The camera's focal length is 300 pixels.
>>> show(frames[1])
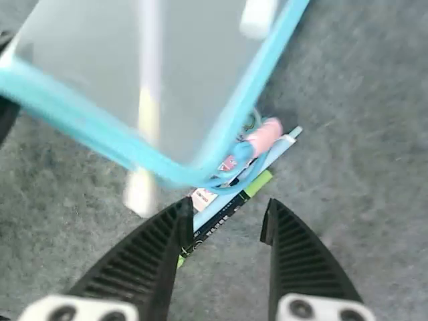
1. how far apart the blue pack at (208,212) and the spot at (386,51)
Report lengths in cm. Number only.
18.6
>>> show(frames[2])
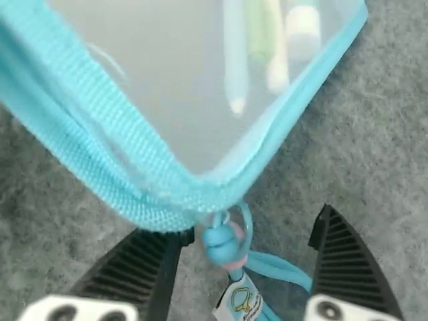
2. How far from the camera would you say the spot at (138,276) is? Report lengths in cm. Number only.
8.9
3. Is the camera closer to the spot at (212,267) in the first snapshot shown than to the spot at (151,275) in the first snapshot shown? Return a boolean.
false
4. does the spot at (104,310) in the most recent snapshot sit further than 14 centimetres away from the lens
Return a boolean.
false
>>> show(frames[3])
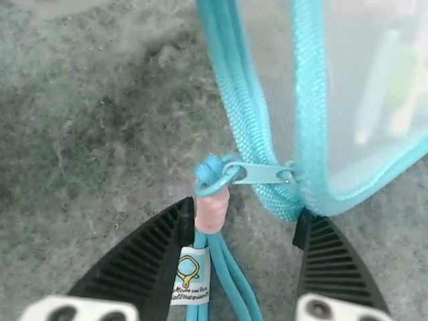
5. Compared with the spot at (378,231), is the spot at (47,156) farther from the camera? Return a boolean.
false
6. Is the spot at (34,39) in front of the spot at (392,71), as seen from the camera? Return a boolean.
true
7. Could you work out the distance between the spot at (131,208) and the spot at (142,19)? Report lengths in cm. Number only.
10.2
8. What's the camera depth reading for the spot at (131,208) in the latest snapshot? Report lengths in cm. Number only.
15.4
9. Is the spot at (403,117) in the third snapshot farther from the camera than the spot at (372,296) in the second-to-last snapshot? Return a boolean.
true
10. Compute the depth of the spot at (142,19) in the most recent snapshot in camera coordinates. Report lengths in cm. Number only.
16.5
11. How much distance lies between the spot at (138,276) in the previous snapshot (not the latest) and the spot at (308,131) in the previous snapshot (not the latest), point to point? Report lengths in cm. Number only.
13.8
